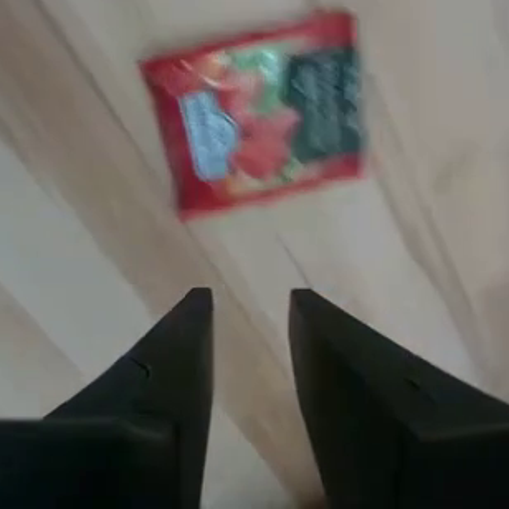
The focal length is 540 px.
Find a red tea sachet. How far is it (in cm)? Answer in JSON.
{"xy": [255, 95], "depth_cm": 19.6}
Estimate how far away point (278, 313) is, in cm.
24.3
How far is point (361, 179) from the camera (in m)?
0.218
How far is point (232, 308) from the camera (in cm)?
24.0
